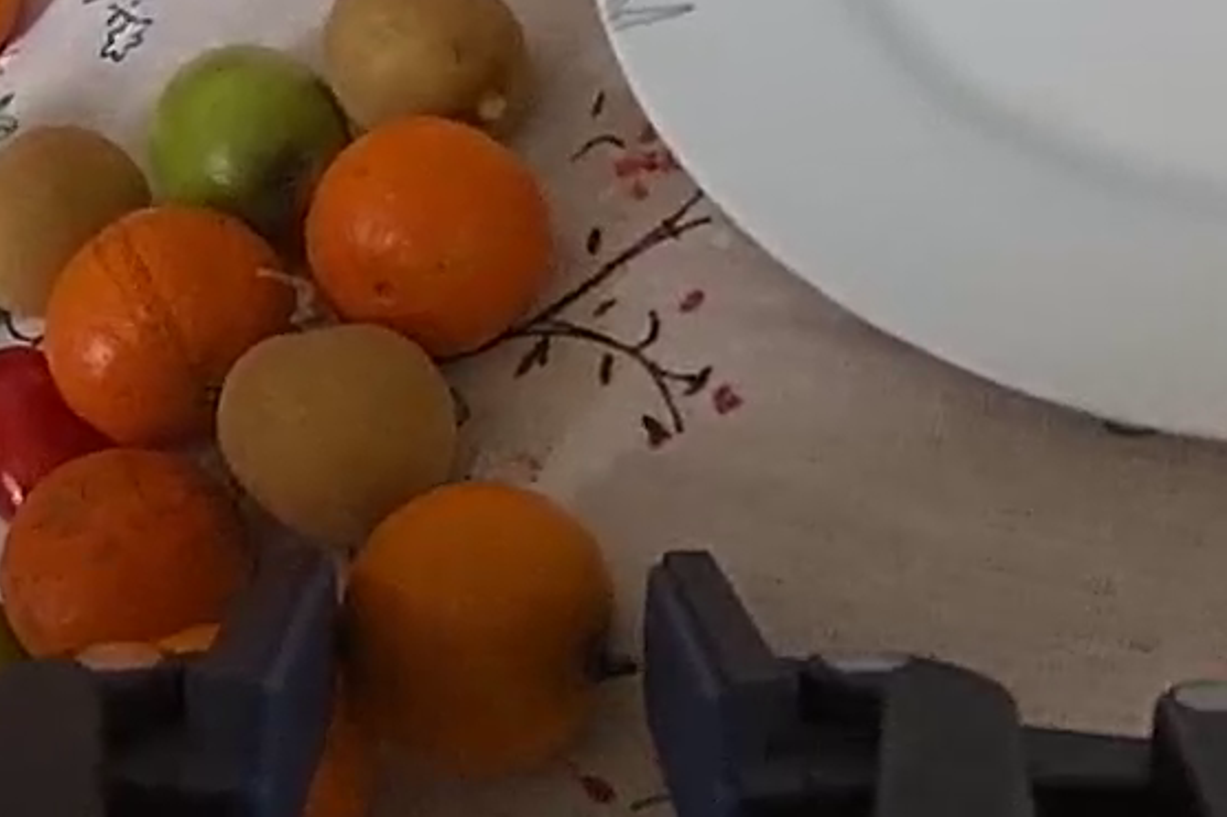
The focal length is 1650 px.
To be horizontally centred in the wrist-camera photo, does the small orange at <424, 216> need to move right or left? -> Right
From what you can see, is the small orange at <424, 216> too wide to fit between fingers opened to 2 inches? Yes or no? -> No
